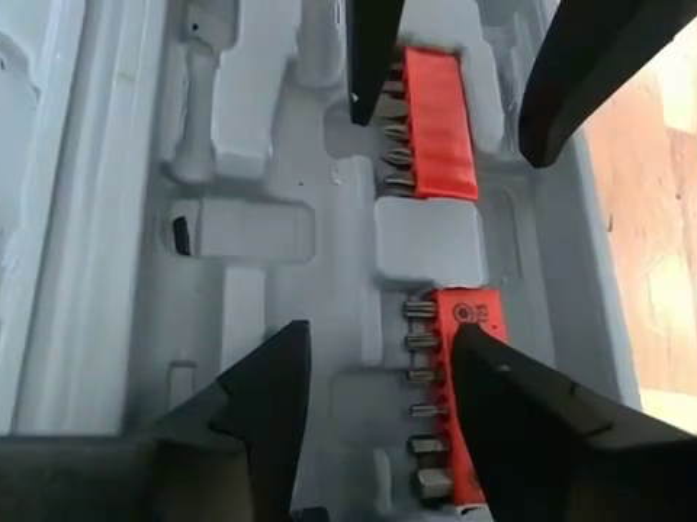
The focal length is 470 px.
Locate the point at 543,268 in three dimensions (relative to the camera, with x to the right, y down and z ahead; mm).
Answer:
(54, 2, 131)

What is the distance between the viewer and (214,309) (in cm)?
10.4

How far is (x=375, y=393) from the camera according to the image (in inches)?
4.25

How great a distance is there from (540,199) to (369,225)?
0.178 feet

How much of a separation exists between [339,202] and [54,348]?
6.8cm

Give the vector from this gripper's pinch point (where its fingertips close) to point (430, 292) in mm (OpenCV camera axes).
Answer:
(11, -13, 4)

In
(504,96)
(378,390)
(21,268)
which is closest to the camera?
(21,268)

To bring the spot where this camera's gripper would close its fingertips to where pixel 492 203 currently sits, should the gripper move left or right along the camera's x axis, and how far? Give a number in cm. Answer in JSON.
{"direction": "right", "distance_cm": 3.2}

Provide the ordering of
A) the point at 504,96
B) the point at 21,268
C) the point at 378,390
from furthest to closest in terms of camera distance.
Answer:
the point at 504,96
the point at 378,390
the point at 21,268

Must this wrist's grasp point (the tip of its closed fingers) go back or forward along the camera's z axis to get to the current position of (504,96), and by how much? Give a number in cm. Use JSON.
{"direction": "forward", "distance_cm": 2.9}

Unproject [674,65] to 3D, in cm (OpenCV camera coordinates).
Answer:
(13.7, -8.2, 19.8)

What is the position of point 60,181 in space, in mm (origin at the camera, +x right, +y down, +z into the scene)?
(-57, -16, 91)

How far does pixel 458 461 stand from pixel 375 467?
1.8 cm

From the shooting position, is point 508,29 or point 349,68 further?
point 508,29

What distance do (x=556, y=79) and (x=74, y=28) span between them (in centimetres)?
10.7

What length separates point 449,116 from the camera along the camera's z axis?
0.127 m

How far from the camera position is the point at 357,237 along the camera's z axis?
11.5cm

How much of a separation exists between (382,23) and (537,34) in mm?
75

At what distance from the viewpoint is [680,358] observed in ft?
0.499

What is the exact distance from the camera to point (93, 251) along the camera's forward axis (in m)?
0.089

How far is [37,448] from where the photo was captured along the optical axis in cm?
3.3

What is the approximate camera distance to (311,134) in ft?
0.397

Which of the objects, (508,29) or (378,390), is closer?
(378,390)

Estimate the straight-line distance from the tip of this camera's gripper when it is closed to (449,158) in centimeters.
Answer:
5.2

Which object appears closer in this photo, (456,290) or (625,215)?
(456,290)

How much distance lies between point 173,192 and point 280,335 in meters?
0.043

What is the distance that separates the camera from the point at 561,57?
10.5 cm
